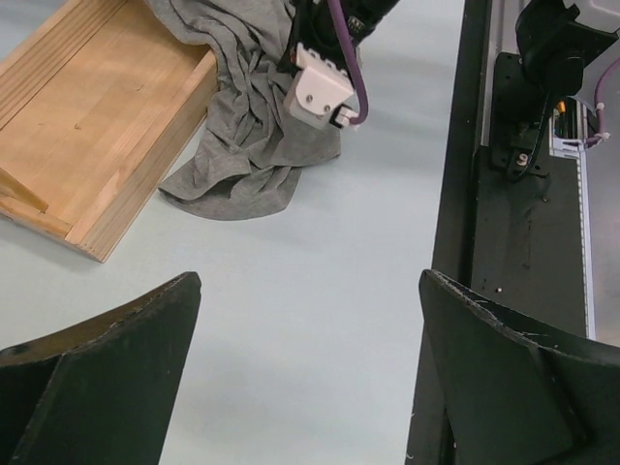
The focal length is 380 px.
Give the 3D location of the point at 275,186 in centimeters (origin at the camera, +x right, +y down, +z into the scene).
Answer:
(-4.2, -5.5, 42.7)

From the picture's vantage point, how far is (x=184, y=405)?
350 millimetres

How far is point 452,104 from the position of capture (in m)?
0.512

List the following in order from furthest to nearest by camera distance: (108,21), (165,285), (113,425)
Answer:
(108,21)
(165,285)
(113,425)

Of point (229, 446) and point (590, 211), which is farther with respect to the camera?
point (590, 211)

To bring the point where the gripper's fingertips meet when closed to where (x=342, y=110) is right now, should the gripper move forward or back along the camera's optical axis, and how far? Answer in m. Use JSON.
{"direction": "forward", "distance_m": 0.204}

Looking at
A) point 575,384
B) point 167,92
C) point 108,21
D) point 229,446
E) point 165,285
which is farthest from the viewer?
point 108,21

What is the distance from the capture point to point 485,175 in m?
0.457

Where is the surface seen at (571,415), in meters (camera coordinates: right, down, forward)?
(0.043, 0.030, 0.063)

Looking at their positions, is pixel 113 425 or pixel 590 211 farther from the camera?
pixel 590 211

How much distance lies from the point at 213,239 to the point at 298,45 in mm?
217

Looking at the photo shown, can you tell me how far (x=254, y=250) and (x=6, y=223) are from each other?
28.3cm

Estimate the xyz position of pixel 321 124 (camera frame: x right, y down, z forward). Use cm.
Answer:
(0.7, -10.4, 35.6)

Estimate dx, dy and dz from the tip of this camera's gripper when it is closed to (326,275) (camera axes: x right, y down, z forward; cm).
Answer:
(1.6, 2.5, 25.6)

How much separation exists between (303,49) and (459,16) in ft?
1.206

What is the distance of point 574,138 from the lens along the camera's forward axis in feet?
1.571

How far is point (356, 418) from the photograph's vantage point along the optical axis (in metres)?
0.349

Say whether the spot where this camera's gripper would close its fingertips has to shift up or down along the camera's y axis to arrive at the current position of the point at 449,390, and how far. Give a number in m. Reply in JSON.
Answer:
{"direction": "down", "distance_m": 0.031}

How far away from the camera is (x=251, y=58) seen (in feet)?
1.571

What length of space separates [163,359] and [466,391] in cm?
8.8

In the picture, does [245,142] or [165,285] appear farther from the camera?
[245,142]

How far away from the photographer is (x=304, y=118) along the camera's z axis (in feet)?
1.153

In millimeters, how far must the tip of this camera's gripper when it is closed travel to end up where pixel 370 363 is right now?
252

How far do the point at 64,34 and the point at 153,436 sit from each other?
22.97 inches

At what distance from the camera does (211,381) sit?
36.0cm

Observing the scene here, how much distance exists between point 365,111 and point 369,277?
0.555 feet

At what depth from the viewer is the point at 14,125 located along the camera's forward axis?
0.470 meters
